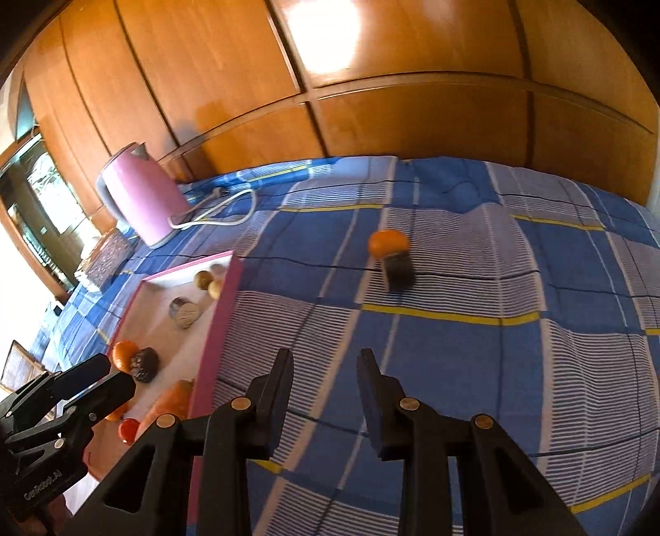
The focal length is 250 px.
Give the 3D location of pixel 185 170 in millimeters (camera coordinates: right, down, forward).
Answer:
(-376, -316, 558)

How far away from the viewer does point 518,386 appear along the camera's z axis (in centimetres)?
13.2

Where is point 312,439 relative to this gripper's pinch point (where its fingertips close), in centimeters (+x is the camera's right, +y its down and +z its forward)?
(-1.0, 7.1, 2.6)

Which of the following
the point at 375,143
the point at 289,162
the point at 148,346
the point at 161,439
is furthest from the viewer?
the point at 289,162

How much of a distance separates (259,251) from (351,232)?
122 mm

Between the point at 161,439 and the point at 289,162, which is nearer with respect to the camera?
the point at 161,439

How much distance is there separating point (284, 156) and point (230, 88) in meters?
0.194

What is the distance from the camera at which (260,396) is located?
3.21 inches

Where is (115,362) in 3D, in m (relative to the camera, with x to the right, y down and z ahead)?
(-0.254, 0.092, 0.219)

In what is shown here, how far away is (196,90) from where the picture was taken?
1.216 ft

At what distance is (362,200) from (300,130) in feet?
0.718

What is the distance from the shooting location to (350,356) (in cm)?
19.7

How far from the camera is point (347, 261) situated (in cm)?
27.3

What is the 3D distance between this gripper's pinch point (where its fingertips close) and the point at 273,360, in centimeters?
9.9

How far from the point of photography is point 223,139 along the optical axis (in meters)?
0.463

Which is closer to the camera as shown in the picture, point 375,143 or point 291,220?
point 291,220

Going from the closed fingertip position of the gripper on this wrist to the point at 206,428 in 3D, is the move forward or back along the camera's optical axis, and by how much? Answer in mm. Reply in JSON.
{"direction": "back", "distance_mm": 66}

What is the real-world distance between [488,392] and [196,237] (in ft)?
1.588

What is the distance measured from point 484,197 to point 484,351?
192 mm

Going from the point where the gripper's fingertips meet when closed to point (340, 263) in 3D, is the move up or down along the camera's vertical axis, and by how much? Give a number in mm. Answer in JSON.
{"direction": "up", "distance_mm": 62}

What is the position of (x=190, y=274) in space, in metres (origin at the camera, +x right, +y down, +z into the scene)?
(-0.185, -0.017, 0.316)

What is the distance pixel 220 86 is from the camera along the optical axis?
360 mm

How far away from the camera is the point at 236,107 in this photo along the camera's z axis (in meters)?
0.397

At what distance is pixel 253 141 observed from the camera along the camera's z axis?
1.488ft

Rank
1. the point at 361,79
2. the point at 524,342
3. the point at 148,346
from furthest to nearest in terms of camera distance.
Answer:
the point at 361,79 → the point at 148,346 → the point at 524,342

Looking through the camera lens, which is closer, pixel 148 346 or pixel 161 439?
pixel 161 439

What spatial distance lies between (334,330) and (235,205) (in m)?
0.361
